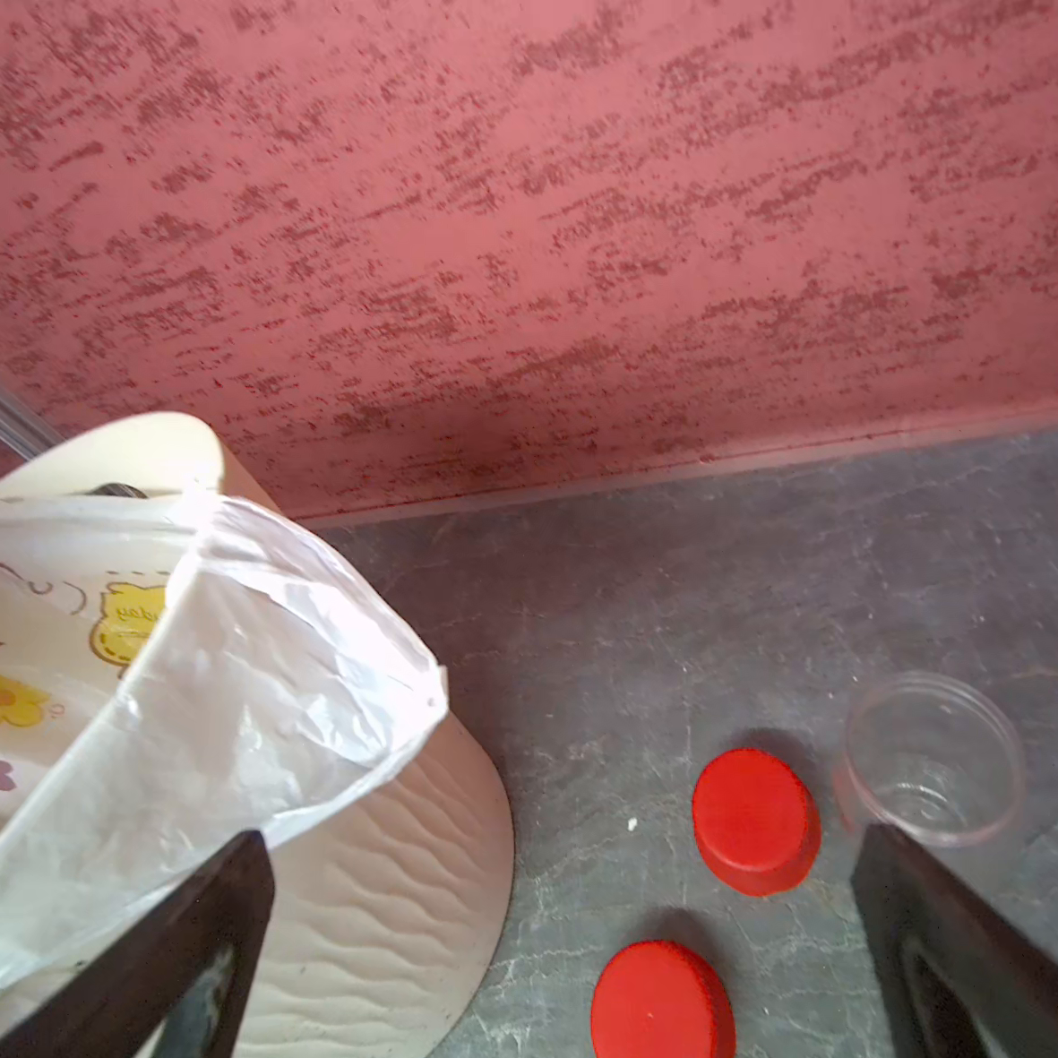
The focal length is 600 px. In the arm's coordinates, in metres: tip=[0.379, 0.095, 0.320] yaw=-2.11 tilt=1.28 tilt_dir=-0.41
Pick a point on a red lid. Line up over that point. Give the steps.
Red lid: pixel (756, 815)
Going straight down, the gripper lands: below the image
Gap right in the image ≈ 0.009 m
Gap up in the image ≈ 0.104 m
Image right, in the arm's axes = (cos(yaw), sin(yaw)) = (cos(-2.11), sin(-2.11)) = (-0.513, -0.858)
Image up, in the arm's axes = (-sin(yaw), cos(yaw)) = (0.858, -0.513)
Move = gap right × image right + gap up × image up = 0.009 × (-0.513, -0.858) + 0.104 × (0.858, -0.513) = (0.085, -0.061) m
Goal = tip + move = (0.379, 0.095) + (0.085, -0.061) = (0.464, 0.034) m
Distance to move = √(0.085² + (-0.061)²) = 0.105 m
Lined up before the move (within 0.02 m)? 0.105 ≥ 0.02, so no
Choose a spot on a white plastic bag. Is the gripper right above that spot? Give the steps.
White plastic bag: pixel (278, 700)
Going straight down, the gripper lands: below the image
Gap right in the image ≈ -0.111 m
Gap up in the image ≈ 0.069 m
Image right, in the arm's axes = (cos(yaw), sin(yaw)) = (cos(-2.11), sin(-2.11)) = (-0.513, -0.858)
Image up, in the arm's axes = (-sin(yaw), cos(yaw)) = (0.858, -0.513)
Move = gap right × image right + gap up × image up = -0.111 × (-0.513, -0.858) + 0.069 × (0.858, -0.513) = (0.116, 0.060) m
Goal = tip + move = (0.379, 0.095) + (0.116, 0.060) = (0.495, 0.155) m
Distance to move = √(0.116² + 0.060²) = 0.131 m
Lined up (within 0.02 m)? 0.131 ≥ 0.02, so no
